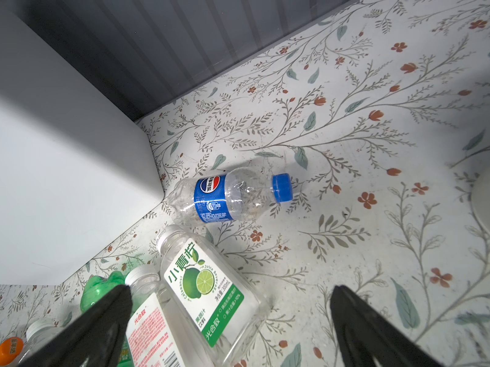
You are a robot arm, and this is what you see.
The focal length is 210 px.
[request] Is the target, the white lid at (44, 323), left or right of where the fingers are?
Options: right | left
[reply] left
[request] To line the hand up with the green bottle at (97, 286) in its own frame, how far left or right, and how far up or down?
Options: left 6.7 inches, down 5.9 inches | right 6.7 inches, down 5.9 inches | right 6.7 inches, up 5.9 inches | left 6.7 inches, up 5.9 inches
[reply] left 6.7 inches, down 5.9 inches
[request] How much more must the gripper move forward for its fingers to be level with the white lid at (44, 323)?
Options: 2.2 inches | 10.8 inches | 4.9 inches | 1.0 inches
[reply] 4.9 inches
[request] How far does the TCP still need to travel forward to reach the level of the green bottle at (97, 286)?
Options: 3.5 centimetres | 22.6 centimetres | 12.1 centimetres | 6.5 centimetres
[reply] 12.1 centimetres
